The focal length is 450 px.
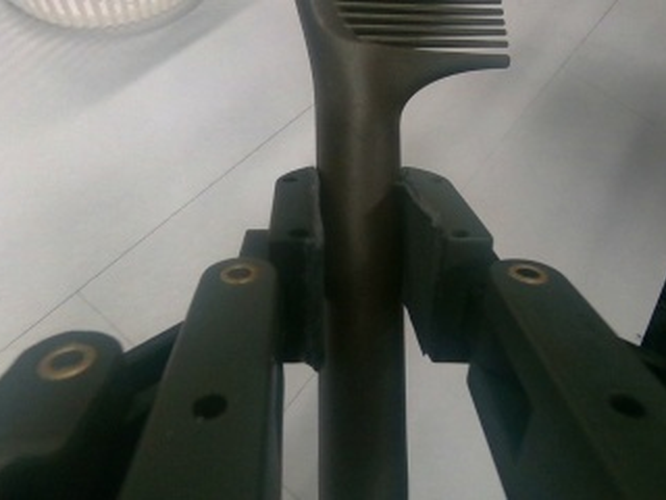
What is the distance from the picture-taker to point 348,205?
97 millimetres

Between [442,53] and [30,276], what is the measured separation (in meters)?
0.17

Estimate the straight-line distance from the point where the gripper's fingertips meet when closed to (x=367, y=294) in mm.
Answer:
18

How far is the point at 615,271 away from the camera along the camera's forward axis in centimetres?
23.0

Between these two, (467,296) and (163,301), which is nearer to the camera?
(467,296)

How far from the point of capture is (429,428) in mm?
178

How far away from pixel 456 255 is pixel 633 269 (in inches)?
7.91

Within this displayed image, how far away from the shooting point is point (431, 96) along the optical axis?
0.879 feet

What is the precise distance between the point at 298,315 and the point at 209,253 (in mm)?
122

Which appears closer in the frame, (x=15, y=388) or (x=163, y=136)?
(x=15, y=388)

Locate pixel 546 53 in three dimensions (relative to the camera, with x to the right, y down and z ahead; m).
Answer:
(0.146, -0.135, 0.309)

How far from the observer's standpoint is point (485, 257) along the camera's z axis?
3.26 inches

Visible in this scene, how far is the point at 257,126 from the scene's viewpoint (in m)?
0.23

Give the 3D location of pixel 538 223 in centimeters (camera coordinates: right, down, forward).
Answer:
(10.7, -1.4, 23.6)

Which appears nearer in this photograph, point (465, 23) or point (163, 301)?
point (465, 23)

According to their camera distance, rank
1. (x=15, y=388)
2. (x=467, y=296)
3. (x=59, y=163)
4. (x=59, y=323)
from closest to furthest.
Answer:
(x=15, y=388), (x=467, y=296), (x=59, y=323), (x=59, y=163)

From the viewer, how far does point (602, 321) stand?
0.07m

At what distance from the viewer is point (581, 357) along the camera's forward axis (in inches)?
2.41

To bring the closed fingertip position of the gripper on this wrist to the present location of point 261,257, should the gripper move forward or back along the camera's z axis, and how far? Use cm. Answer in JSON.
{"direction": "back", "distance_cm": 1.9}

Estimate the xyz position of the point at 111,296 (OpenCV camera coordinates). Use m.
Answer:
(-0.089, 0.019, 0.180)

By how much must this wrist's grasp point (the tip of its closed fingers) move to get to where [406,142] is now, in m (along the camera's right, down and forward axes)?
(0.036, -0.054, 0.139)

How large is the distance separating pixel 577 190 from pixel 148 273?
22.7 centimetres

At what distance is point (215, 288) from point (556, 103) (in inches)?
11.13

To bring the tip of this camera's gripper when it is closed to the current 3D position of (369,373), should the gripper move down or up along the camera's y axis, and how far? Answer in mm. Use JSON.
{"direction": "down", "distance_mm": 31}

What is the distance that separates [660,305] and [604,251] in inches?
1.46

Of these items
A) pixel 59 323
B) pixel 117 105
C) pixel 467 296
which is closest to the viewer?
pixel 467 296

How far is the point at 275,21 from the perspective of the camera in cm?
27.6
